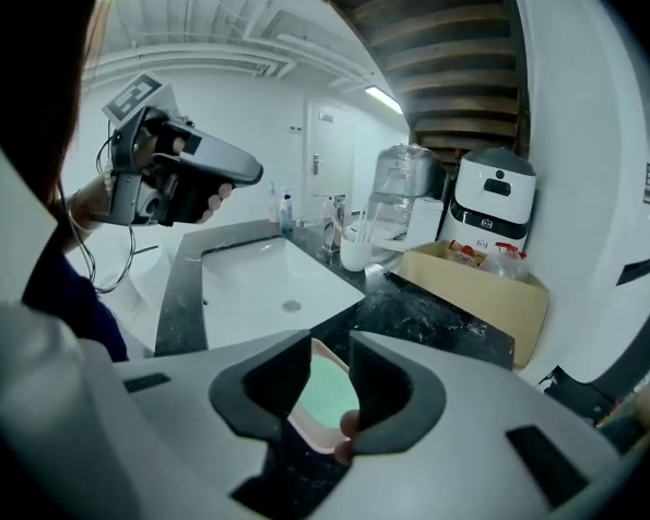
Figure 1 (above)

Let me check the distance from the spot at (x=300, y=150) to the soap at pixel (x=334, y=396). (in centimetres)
Between the spot at (x=300, y=150) and the soap at pixel (x=334, y=396), the distance is 272.5 centimetres.

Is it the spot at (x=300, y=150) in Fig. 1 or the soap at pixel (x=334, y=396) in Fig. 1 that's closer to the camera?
Between the spot at (x=300, y=150) in Fig. 1 and the soap at pixel (x=334, y=396) in Fig. 1, the one more in the foreground is the soap at pixel (x=334, y=396) in Fig. 1.

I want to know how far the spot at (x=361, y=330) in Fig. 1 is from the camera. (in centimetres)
The spot at (x=361, y=330) in Fig. 1 lies at roughly 24.7 centimetres from the camera.

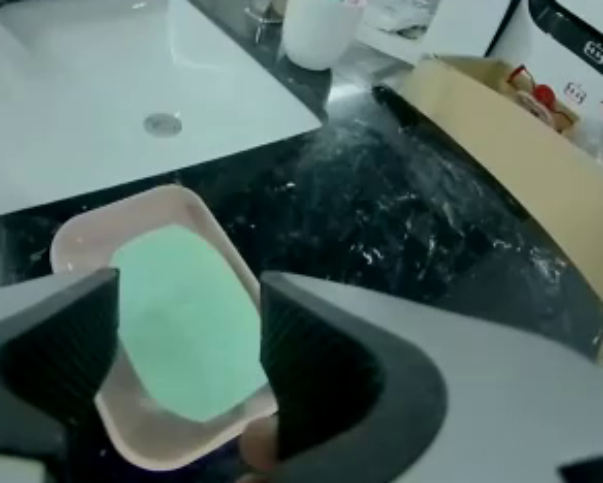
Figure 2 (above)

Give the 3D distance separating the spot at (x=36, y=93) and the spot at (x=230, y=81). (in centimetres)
As the crow flies, the spot at (x=36, y=93) to the spot at (x=230, y=81) is 25.9 centimetres.

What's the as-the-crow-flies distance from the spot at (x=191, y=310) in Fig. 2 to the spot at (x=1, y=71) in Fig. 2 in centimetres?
From the spot at (x=191, y=310) in Fig. 2 to the spot at (x=1, y=71) in Fig. 2 it is 38.1 centimetres.

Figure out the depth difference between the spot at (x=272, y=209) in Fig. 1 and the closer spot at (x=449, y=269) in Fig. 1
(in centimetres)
The offset in depth of the spot at (x=272, y=209) in Fig. 1 relative to the spot at (x=449, y=269) in Fig. 1 is 22.6 centimetres.

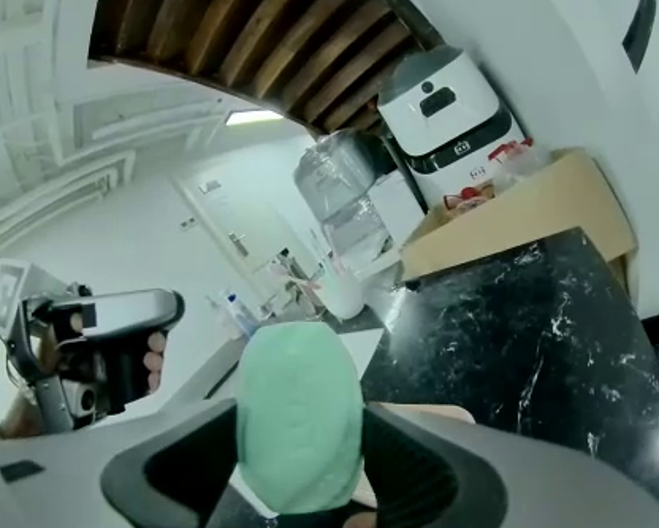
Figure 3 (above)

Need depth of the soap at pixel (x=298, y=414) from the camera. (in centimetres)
The camera depth at the soap at pixel (x=298, y=414) is 9.0 centimetres.

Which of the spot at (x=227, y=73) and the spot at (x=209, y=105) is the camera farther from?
Of the spot at (x=227, y=73) and the spot at (x=209, y=105), the more distant from the viewpoint is the spot at (x=209, y=105).

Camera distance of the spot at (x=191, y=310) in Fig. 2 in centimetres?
The spot at (x=191, y=310) in Fig. 2 sits 14.1 centimetres from the camera.

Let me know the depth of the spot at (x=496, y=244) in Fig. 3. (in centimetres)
The spot at (x=496, y=244) in Fig. 3 has a depth from the camera of 53.7 centimetres.

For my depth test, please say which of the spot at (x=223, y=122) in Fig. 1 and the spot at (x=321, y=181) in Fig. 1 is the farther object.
As for the spot at (x=223, y=122) in Fig. 1 and the spot at (x=321, y=181) in Fig. 1, the farther away is the spot at (x=321, y=181) in Fig. 1.

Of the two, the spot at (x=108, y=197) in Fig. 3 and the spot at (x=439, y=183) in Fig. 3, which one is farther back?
As for the spot at (x=108, y=197) in Fig. 3 and the spot at (x=439, y=183) in Fig. 3, the farther away is the spot at (x=108, y=197) in Fig. 3.

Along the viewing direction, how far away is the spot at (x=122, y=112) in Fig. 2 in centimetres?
From where the picture was taken, the spot at (x=122, y=112) in Fig. 2 is about 35.0 centimetres away.

